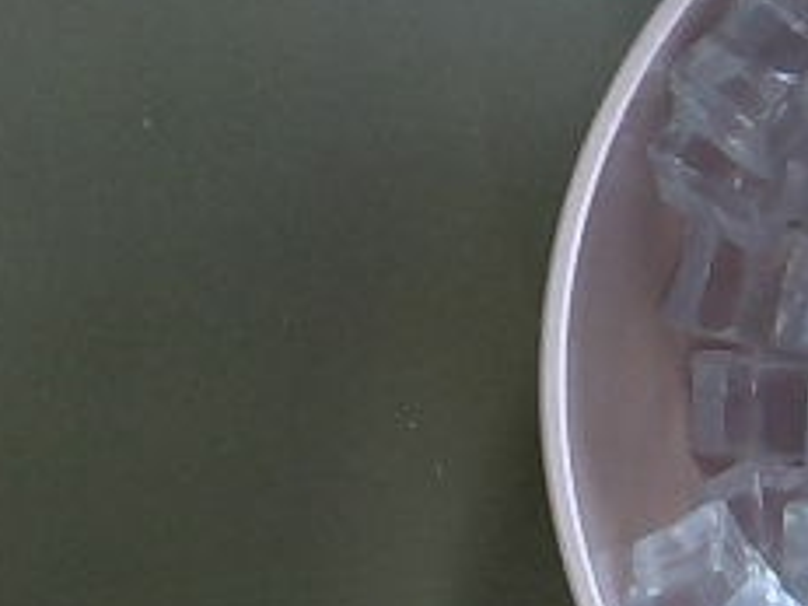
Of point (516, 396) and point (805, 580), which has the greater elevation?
It's point (805, 580).

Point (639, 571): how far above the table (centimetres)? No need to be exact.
It's 5 centimetres up.

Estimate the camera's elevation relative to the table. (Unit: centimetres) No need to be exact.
The camera is at 34 centimetres.

